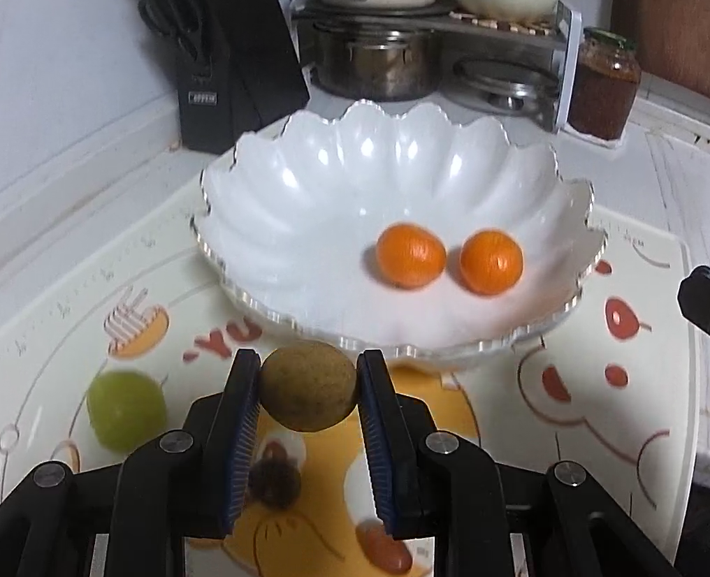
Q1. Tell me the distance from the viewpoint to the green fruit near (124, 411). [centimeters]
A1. It's 19.2 cm away.

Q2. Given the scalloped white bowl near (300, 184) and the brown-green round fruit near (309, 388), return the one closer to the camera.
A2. The brown-green round fruit is the nearer one.

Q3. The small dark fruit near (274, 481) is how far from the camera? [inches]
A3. Maybe 7.5 in.

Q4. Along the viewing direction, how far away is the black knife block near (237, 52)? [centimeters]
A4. About 38.6 cm.

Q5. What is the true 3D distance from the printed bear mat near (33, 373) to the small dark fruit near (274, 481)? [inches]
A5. Straight line: 8.0 in.

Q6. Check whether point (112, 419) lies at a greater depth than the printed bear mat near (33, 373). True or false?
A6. False

